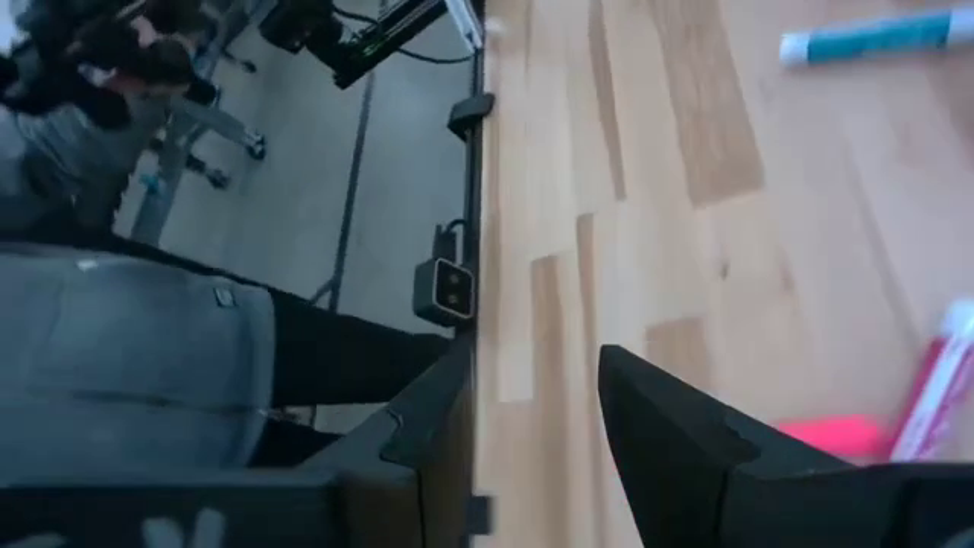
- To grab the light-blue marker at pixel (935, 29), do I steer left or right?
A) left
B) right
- B
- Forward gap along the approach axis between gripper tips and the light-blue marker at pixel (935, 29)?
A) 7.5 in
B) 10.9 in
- A
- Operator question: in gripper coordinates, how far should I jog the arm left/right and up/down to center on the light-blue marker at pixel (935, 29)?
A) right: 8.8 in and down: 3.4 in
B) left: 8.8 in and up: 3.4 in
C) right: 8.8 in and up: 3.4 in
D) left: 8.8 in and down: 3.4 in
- C
